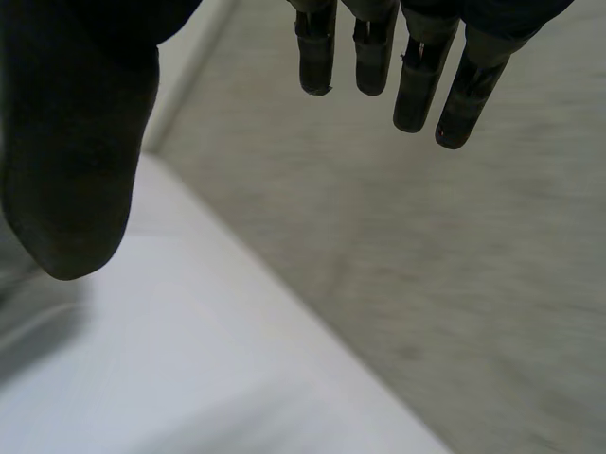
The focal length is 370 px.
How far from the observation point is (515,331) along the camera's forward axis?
1.768 ft

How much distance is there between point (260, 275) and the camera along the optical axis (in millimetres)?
706

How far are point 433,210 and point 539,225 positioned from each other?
0.492ft

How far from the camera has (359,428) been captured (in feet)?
1.550

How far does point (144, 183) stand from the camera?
0.758 m

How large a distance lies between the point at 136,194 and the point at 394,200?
0.465 metres

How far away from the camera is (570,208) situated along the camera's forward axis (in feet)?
1.698

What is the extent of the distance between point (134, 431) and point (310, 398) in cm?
22.8

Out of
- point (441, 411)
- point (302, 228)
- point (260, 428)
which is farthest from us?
point (302, 228)

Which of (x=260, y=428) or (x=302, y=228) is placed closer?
(x=260, y=428)

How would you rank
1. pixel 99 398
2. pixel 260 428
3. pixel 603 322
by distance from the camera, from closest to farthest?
1. pixel 99 398
2. pixel 260 428
3. pixel 603 322

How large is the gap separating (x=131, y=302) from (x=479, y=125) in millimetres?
558

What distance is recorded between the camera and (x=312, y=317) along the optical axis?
2.238 feet

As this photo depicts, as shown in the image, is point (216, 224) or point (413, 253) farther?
point (216, 224)

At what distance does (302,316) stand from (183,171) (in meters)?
0.474

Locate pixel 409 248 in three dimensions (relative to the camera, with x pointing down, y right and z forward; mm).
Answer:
(41, 183, 623)

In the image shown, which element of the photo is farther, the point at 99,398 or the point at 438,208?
the point at 438,208

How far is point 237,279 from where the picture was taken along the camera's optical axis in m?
0.632

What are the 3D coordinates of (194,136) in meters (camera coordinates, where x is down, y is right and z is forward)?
(-0.209, -0.252, 0.894)

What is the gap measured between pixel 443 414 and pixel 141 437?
1.530ft

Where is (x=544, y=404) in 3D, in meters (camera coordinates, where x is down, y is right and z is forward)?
(0.252, 0.342, 0.516)

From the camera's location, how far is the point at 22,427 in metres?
0.262

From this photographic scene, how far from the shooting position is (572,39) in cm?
53.1
